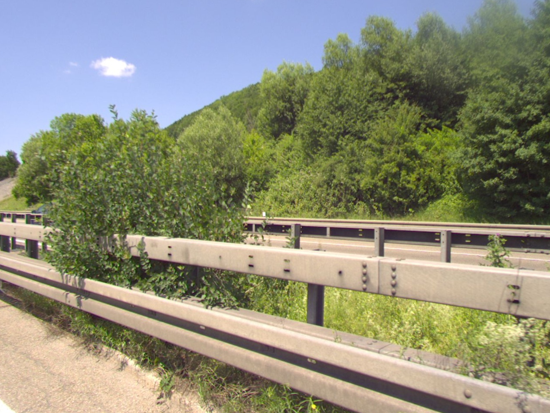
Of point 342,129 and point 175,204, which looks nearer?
point 175,204

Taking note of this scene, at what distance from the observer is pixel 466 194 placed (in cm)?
2462

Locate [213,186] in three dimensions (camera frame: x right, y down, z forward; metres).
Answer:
(-0.57, -0.19, 4.09)

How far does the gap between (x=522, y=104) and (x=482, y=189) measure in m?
4.49

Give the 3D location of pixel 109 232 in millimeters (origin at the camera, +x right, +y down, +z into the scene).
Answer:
(-1600, 248, 4324)

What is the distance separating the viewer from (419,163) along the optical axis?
1002 inches

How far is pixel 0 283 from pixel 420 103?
28897mm

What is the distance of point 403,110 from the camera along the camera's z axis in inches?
1020

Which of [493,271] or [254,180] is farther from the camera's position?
[493,271]

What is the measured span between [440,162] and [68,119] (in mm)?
54156

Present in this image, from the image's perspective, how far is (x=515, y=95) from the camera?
19723 millimetres

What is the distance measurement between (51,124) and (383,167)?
176 ft

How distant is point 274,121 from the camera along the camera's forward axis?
4529cm

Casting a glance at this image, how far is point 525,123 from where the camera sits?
64.6 feet

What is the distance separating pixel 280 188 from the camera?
33763 mm

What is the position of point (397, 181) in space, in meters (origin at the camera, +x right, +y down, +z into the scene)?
(7.27, -1.42, 25.28)

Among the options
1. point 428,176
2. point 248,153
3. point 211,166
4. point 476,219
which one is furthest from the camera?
point 248,153

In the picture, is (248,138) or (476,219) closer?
(476,219)

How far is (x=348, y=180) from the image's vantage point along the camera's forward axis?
1111 inches

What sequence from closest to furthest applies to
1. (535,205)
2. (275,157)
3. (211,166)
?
(211,166) < (535,205) < (275,157)

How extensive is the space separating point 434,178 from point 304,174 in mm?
11396

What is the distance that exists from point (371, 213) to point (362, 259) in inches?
645

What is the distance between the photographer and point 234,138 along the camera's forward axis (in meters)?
36.8
